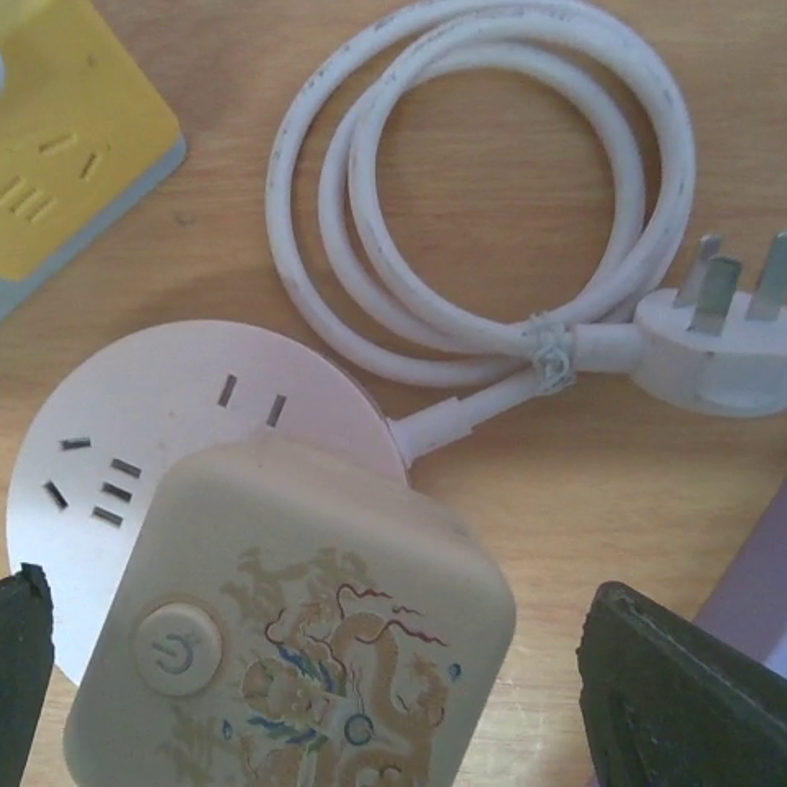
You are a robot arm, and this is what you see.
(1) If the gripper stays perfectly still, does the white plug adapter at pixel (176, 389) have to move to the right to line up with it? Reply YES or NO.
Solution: YES.
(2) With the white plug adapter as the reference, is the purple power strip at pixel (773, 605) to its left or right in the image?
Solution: right
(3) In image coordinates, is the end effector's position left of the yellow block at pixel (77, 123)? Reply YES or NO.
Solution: NO.
